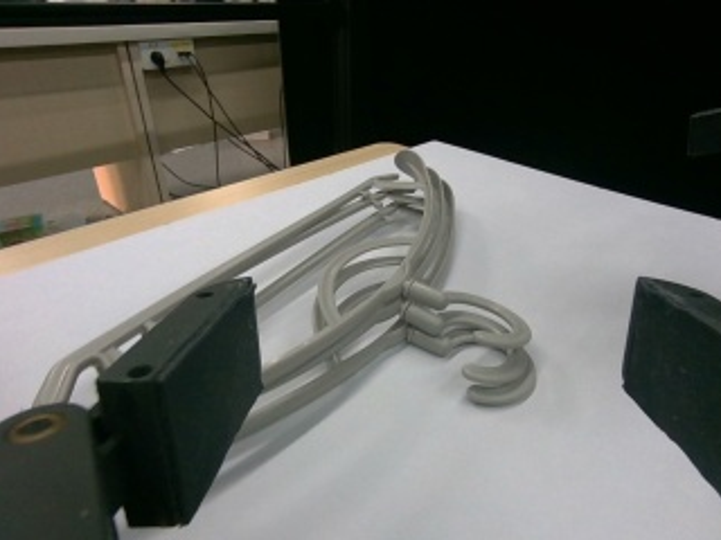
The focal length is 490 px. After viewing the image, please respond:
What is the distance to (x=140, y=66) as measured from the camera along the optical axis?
5.096 feet

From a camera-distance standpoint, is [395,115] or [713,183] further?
[395,115]

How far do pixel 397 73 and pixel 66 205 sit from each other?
154.7 centimetres

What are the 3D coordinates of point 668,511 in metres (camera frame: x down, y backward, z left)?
(0.113, -0.215, -0.144)

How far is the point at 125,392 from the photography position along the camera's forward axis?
6.5 cm

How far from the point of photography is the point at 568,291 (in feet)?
1.232

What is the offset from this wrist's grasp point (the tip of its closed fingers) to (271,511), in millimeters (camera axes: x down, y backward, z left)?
(102, -111, 60)

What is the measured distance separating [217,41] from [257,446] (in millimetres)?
1719

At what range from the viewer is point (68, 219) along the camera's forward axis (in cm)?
194.0

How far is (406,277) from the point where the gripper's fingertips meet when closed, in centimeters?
20.6

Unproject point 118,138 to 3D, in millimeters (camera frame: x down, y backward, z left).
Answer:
(-422, -1620, 769)

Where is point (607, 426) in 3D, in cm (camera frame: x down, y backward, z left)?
(8.7, -26.0, -13.8)

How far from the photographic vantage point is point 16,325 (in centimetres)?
34.3

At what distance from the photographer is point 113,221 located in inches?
20.74

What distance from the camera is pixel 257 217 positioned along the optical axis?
0.494 m

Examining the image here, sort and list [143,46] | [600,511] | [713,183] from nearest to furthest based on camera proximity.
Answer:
[600,511], [713,183], [143,46]

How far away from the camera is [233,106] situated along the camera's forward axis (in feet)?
5.963

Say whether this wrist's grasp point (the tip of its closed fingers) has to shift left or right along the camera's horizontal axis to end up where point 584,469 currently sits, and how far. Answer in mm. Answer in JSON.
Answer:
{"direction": "right", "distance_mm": 93}

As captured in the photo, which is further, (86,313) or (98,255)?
(98,255)

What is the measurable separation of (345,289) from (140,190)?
167.7cm

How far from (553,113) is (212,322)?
1036 millimetres

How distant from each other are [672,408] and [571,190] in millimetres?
527

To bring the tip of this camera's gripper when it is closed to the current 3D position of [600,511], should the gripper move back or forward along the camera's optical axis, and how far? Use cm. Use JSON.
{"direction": "forward", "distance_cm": 10.5}

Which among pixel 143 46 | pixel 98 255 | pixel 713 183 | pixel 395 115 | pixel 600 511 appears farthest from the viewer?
pixel 143 46

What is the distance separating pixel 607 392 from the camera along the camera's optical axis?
11.06 inches

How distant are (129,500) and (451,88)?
1.207 meters

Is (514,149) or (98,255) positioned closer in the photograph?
(98,255)
